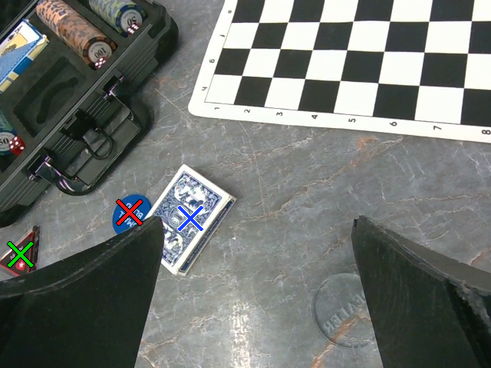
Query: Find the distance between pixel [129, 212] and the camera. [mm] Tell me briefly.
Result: The camera sees pixel [129, 212] at a depth of 359mm.
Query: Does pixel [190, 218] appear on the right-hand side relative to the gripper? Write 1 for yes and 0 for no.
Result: 0
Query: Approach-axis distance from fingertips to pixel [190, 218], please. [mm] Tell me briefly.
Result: The remaining forward travel before the fingers are even with pixel [190, 218] is 94mm.
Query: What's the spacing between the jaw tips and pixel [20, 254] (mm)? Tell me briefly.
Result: The Euclidean distance from the gripper fingertips to pixel [20, 254] is 370mm.
